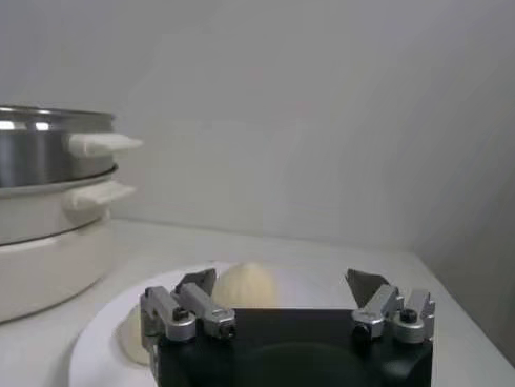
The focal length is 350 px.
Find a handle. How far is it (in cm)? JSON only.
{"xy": [96, 144], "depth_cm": 36.6}
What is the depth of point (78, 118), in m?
0.373
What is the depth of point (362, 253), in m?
0.648
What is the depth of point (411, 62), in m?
0.605
